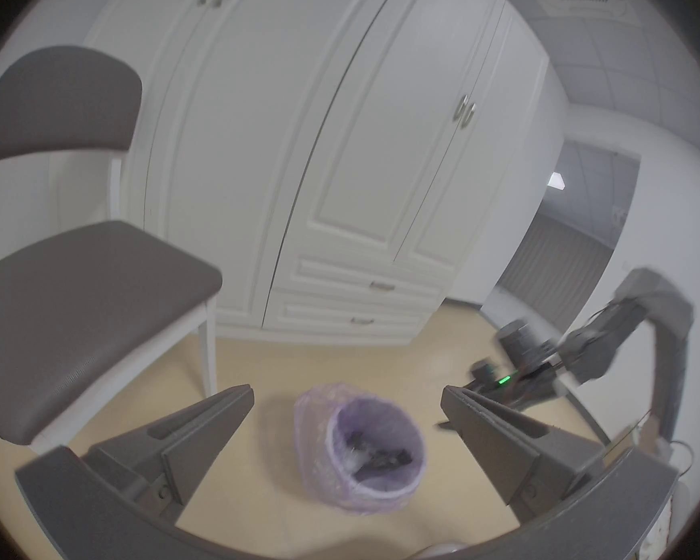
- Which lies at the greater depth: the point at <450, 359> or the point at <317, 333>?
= point at <450, 359>
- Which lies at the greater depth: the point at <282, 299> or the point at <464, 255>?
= point at <464, 255>
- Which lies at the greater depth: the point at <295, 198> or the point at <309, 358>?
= point at <309, 358>
